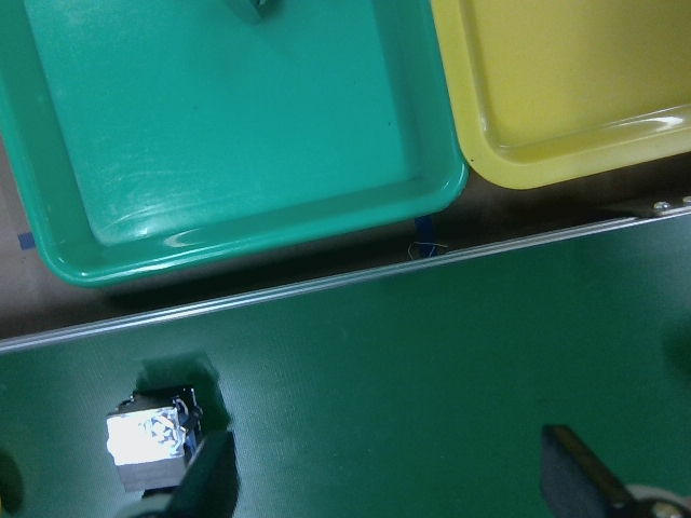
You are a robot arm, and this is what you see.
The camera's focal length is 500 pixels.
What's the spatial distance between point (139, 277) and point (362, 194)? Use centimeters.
13.8 cm.
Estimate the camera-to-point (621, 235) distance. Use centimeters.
24.0 cm.
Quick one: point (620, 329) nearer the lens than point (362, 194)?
Yes.
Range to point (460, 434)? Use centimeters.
25.5 cm.
